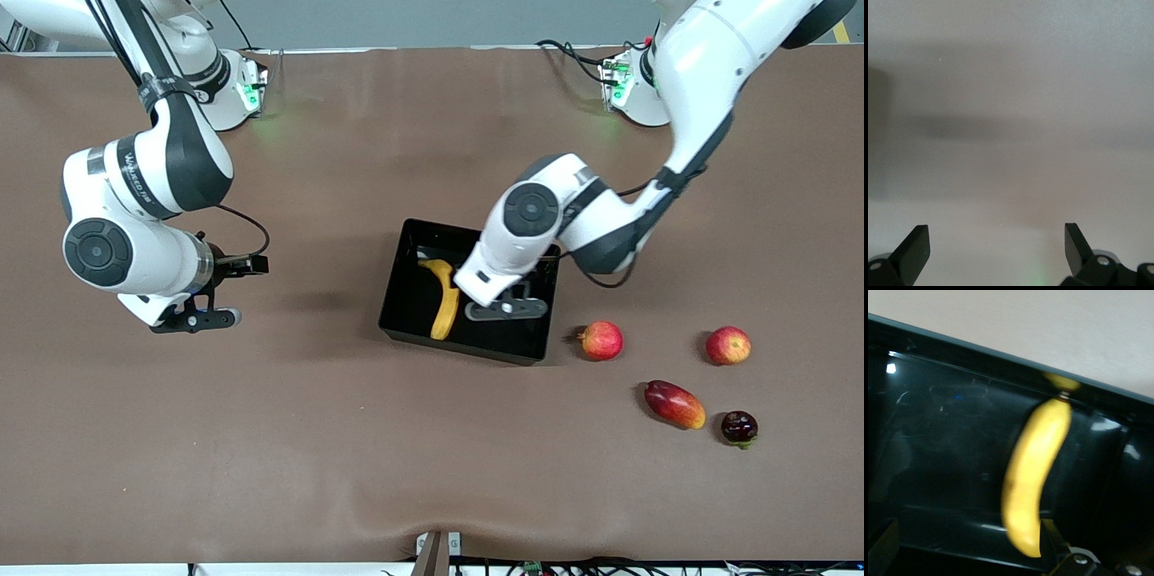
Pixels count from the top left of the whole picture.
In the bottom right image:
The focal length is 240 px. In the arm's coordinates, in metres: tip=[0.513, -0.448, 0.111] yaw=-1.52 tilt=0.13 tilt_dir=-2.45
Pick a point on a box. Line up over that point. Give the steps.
Box: pixel (939, 446)
Spot straight below the gripper: (967, 477)
Gap right in the picture ≈ -0.029 m
Gap up in the picture ≈ 0.038 m
Picture right, in the arm's axes = (cos(yaw), sin(yaw)) = (cos(-1.52), sin(-1.52)) = (0.051, -0.999)
Picture up, in the arm's axes = (-sin(yaw), cos(yaw)) = (0.999, 0.051)
Move = gap right × picture right + gap up × picture up = -0.029 × (0.051, -0.999) + 0.038 × (0.999, 0.051) = (0.036, 0.031) m
Goal = tip + move = (0.513, -0.448) + (0.036, 0.031) = (0.549, -0.417) m
Distance to move = √(0.036² + 0.031²) = 0.048 m
Lined up to begin with (within 0.02 m)? 0.048 ≥ 0.02, so no
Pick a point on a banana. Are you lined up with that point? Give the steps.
Banana: pixel (1034, 475)
Spot straight below the gripper: (967, 477)
Gap right in the picture ≈ 0.067 m
Gap up in the picture ≈ 0.013 m
Picture right, in the arm's axes = (cos(yaw), sin(yaw)) = (cos(-1.52), sin(-1.52)) = (0.051, -0.999)
Picture up, in the arm's axes = (-sin(yaw), cos(yaw)) = (0.999, 0.051)
Move = gap right × picture right + gap up × picture up = 0.067 × (0.051, -0.999) + 0.013 × (0.999, 0.051) = (0.016, -0.066) m
Goal = tip + move = (0.513, -0.448) + (0.016, -0.066) = (0.529, -0.514) m
Distance to move = √(0.016² + (-0.066)²) = 0.068 m
Lined up (within 0.02 m)? 0.068 ≥ 0.02, so no
